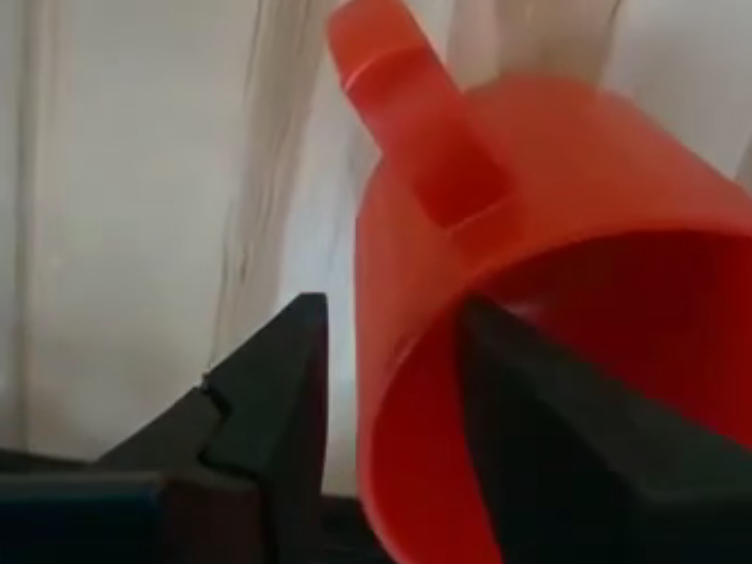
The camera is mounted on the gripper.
[INFO] gripper-frame vertical shift to the red mug at column 542, row 204: 19 mm up
[INFO] gripper lateral delta to the red mug at column 542, row 204: 21 mm right
